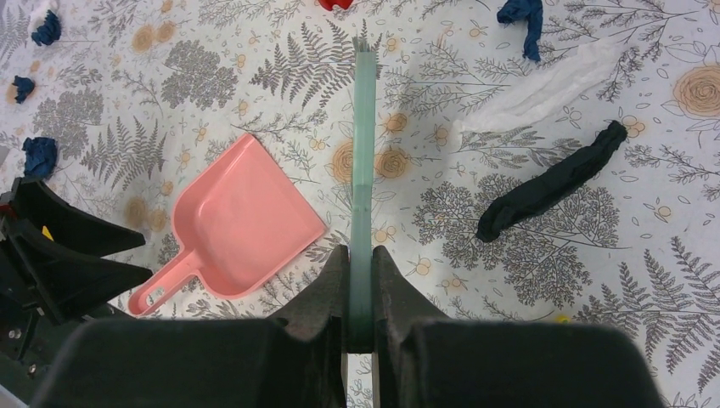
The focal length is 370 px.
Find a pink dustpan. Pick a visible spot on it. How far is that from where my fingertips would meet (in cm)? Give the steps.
Where the fingertips would meet: at (361, 253), depth ≈ 14.9 cm
Pink dustpan: at (246, 221), depth ≈ 38.8 cm
Ahead = object depth - fingertip depth = 38.8 - 14.9 = 23.9 cm
Right of the fingertips ≈ -12.3 cm
Down from the fingertips ≈ -0.4 cm
Straight-line distance = √(ahead² + right² + down²) = √(23.9² + (-12.3)² + (-0.4)²) = 26.9 cm
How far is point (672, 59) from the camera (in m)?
0.274
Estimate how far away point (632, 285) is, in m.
0.262
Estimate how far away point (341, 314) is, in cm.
8.1
